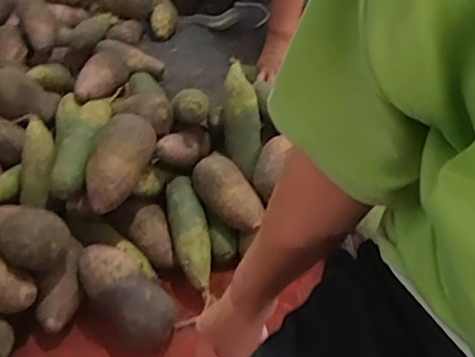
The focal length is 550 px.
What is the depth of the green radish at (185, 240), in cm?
78.7
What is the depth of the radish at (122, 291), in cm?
72.7
